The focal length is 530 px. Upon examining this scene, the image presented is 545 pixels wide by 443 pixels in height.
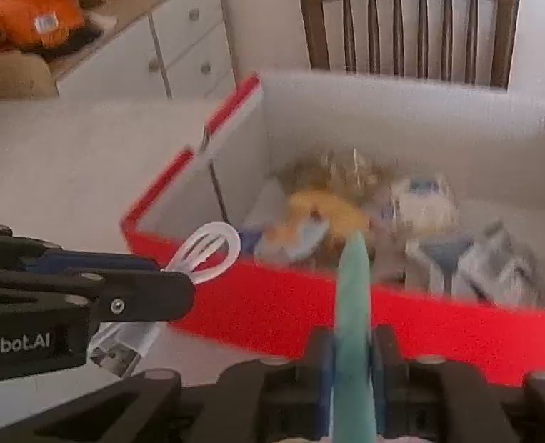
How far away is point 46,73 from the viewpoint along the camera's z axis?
0.74 meters

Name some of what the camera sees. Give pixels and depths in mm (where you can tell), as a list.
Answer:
- red box (401, 317)
- sideboard (128, 46): 905 mm

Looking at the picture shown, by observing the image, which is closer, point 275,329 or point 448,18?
point 275,329

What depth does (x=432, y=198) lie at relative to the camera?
1.240 ft

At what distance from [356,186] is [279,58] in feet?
3.02

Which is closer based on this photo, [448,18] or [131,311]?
[131,311]

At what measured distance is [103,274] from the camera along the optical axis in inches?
6.45

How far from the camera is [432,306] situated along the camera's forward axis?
249mm

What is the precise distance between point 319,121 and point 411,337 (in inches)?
9.36

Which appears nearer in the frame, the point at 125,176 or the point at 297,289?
the point at 297,289

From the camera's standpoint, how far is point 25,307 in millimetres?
120

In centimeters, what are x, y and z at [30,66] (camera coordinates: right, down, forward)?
(-38.0, -23.2, 73.6)

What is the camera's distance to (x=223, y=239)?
0.21m

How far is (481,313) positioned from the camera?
239 mm

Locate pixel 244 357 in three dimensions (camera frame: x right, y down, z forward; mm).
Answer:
(-21, 95, 365)

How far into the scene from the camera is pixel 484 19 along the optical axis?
38.69 inches

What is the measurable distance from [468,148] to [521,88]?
2.726 feet

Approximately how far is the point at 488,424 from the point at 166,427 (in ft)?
0.17
